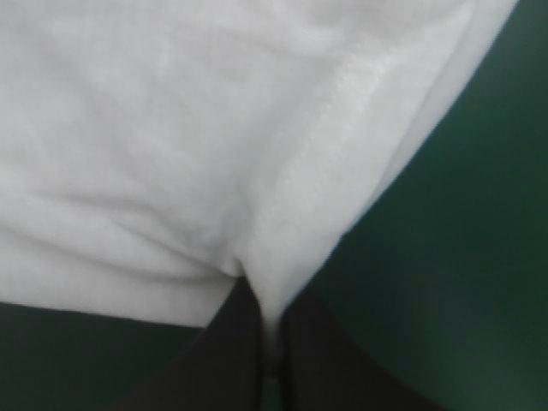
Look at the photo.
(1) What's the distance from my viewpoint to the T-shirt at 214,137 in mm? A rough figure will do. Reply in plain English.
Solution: Depth: 99mm.
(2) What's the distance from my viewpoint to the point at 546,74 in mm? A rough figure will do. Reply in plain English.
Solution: Depth: 87mm.
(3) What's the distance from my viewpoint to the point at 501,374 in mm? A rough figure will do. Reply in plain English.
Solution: Depth: 122mm.
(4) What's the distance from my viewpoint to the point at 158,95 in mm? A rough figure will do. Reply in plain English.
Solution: Depth: 95mm.
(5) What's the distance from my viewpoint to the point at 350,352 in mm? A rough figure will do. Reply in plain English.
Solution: Depth: 75mm.
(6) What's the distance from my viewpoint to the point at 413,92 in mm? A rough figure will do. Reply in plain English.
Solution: Depth: 91mm.
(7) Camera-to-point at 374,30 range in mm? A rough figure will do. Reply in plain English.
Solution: 87mm or so.
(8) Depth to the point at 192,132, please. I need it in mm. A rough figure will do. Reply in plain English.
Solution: The point at 192,132 sits about 98mm away.
